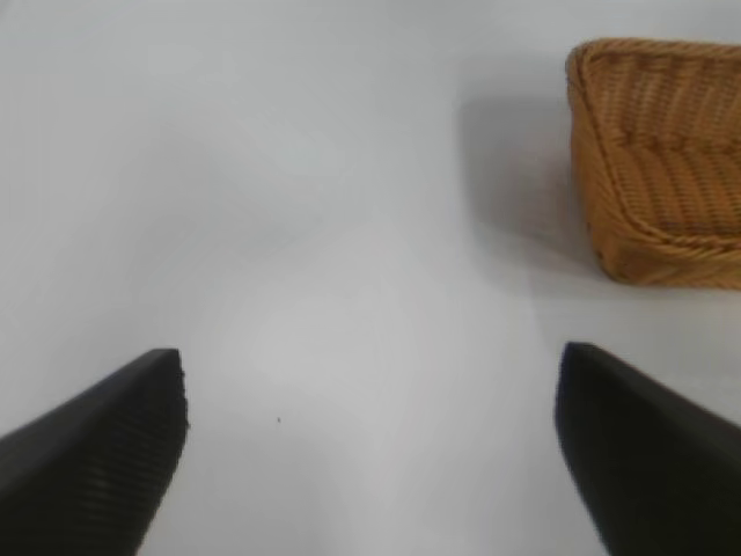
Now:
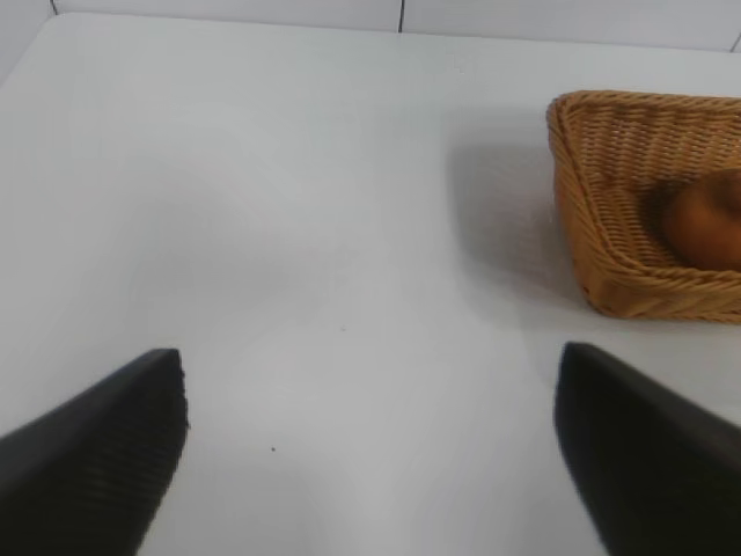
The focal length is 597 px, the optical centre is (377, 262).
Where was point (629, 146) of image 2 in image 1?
[651, 100]
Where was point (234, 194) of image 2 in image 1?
[234, 153]
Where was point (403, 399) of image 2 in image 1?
[409, 369]
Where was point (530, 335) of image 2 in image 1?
[541, 302]
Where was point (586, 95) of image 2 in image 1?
[608, 43]
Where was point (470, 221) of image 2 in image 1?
[480, 182]
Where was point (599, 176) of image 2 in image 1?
[618, 133]
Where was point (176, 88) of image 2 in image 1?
[172, 39]
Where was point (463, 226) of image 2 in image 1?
[473, 187]
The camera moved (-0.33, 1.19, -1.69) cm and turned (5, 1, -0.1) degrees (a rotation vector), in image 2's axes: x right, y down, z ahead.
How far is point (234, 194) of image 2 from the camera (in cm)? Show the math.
In image 1: (234, 153)
Lens distortion: small
Corrected for the turn = (234, 153) rotated by (-5, -1, 0.1) degrees = (225, 206)
Shift in y = 206 − 194 = 12 px
Pixels from centre = 206 − 262 = -56 px
Depth = (focal length × move down − pixels from centre × move ahead) / shift = (597 × 1.19 − (-56) × (-1.69)) / 12 = (710.43 − 94.64) / 12 = 615.79 / 12 = 51.3 cm
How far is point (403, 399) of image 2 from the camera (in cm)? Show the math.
In image 1: (409, 369)
Lens distortion: small
Corrected for the turn = (409, 369) rotated by (-5, -1, 0.1) degrees = (399, 424)
Shift in y = 424 − 399 = 25 px
Pixels from centre = 424 − 262 = 162 px
Depth = (focal length × move down − pixels from centre × move ahead) / shift = (597 × 1.19 − 162 × (-1.69)) / 25 = (710.43 − (-273.78)) / 25 = 984.21 / 25 = 39.4 cm
